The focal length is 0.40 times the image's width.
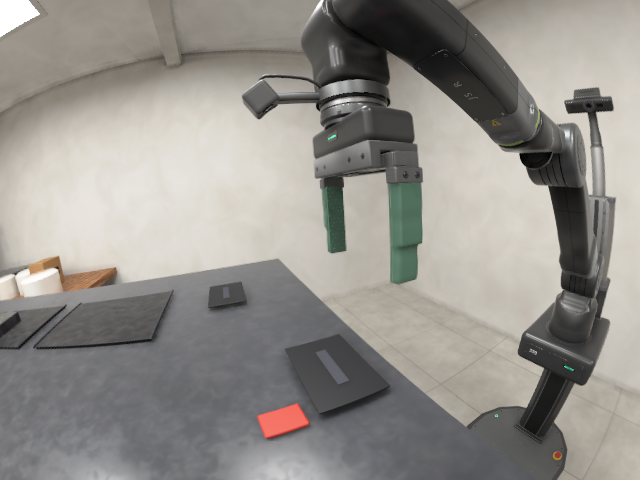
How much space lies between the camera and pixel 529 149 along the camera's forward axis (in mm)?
213

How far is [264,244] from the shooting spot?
2.69m

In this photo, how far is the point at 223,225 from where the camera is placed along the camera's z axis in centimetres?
250.0

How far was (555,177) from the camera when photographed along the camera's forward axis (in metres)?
0.27

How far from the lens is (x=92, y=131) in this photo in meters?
1.78

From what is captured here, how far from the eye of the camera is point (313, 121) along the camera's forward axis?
2.67 meters

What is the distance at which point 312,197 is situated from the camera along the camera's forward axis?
2.81m

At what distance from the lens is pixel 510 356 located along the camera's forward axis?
1.50m

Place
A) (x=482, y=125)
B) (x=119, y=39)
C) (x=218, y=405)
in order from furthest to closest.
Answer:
(x=119, y=39) > (x=218, y=405) > (x=482, y=125)

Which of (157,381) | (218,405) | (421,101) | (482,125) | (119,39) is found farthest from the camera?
(421,101)

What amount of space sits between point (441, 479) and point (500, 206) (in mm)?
2106

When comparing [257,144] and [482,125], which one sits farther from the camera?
[257,144]

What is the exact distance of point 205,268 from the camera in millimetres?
2489

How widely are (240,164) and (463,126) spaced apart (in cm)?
218.1

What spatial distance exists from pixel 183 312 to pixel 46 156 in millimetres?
2877

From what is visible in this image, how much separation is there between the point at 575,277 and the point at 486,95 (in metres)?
0.61

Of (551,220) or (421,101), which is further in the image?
(421,101)

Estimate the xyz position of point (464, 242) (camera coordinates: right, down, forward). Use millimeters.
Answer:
(1361, 24, 2177)

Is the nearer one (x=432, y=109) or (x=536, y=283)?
(x=536, y=283)

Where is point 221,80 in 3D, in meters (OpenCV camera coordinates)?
(-1.037, -1.679, 2.230)

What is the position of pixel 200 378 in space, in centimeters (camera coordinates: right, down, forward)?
(-26.0, 30.2, 46.7)

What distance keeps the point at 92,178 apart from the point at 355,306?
320.5 centimetres

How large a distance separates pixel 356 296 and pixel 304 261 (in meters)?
0.79
